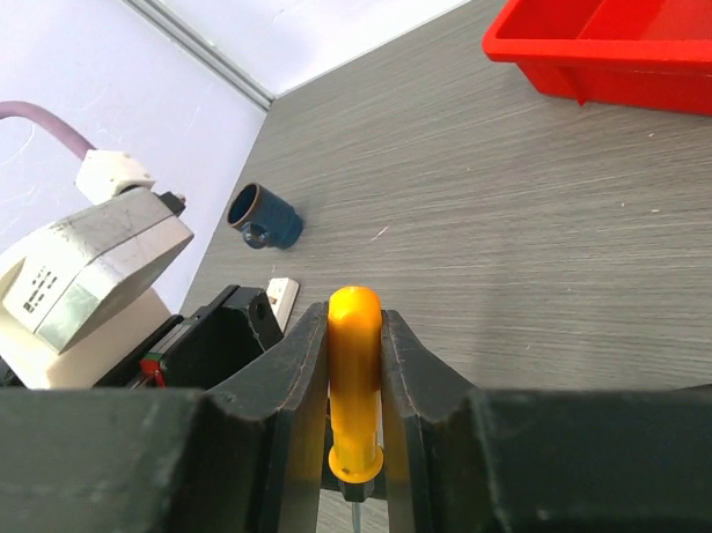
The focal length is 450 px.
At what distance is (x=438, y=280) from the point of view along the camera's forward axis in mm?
399

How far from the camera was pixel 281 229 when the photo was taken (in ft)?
1.873

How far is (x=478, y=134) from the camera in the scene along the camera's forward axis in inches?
17.39

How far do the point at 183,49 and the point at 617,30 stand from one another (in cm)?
72.8

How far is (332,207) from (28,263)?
0.445 m

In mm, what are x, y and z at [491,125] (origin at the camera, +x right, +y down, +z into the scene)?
(131, -137, 434)

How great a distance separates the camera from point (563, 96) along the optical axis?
1.252ft

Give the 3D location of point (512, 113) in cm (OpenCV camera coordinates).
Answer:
(14.7, -14.4, 42.2)

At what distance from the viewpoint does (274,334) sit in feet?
0.686

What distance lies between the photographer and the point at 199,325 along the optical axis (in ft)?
0.600

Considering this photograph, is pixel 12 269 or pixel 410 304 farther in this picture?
pixel 410 304

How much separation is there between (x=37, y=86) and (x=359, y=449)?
2.597 feet

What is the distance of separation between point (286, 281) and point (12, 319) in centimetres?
38.3

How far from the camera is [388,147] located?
541 millimetres

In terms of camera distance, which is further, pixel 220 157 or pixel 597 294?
pixel 220 157

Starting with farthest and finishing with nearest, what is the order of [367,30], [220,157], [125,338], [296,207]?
[220,157]
[367,30]
[296,207]
[125,338]

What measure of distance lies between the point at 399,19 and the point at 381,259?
1.297 ft

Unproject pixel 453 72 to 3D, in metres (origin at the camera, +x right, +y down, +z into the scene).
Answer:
(0.112, -0.224, 0.516)

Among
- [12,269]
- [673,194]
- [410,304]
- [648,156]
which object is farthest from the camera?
[410,304]

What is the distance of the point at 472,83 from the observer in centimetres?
48.1

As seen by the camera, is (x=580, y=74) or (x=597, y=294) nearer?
(x=597, y=294)

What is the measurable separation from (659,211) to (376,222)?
268 mm

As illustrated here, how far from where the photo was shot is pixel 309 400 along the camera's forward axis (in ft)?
0.248
